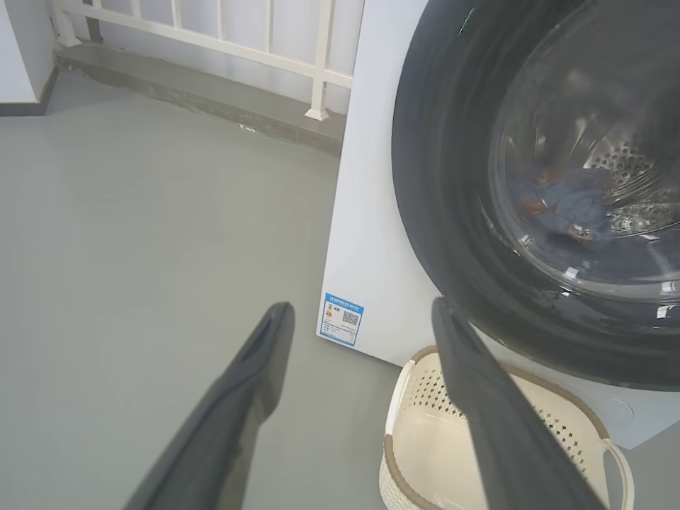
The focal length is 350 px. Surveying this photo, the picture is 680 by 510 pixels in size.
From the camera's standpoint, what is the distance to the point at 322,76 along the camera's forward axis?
3.354ft

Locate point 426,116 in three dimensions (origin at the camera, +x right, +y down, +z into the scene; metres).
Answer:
(0.079, -0.128, 0.309)

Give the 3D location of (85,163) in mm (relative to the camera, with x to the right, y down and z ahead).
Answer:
(-670, -243, 949)

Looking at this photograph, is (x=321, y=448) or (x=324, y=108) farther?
(x=324, y=108)

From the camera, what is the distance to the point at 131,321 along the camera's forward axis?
1.976 feet

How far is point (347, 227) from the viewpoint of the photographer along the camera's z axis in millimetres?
455

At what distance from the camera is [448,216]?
1.187ft

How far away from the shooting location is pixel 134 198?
85.8 centimetres

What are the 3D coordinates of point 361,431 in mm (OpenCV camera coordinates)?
(32, 257, 507)

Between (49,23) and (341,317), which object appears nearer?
(341,317)

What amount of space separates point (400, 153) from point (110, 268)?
0.61 metres

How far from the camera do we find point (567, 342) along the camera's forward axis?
384 millimetres

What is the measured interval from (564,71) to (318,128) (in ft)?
2.93

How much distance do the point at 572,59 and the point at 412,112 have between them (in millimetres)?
151

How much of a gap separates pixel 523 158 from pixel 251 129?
3.387 ft

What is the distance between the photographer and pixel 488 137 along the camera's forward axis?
33.4 centimetres

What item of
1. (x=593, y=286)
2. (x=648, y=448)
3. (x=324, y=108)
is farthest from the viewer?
(x=324, y=108)

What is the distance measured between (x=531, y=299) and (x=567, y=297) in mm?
39

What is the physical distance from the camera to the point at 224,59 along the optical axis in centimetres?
117.0

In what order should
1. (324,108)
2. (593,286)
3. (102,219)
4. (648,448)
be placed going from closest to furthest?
(593,286) < (648,448) < (102,219) < (324,108)

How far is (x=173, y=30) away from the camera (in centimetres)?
109.3

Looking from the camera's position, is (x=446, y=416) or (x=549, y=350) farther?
(x=446, y=416)

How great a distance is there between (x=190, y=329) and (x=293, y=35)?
854 mm
